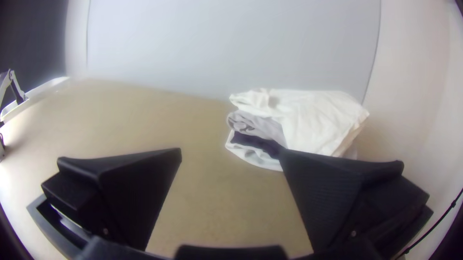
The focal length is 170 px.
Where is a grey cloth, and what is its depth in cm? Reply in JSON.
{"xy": [254, 125], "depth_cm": 34.2}
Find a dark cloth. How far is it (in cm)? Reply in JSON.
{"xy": [269, 145], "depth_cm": 33.1}
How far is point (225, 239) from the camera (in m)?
0.173
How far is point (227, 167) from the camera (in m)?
0.306
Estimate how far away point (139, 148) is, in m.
0.309
